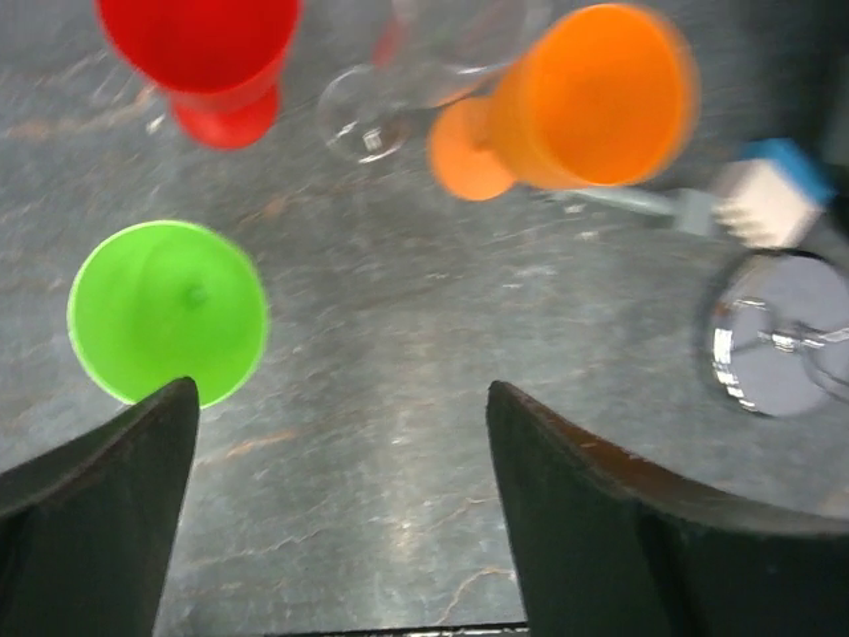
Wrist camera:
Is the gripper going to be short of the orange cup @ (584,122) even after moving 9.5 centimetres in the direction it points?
Yes

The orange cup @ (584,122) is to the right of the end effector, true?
Yes

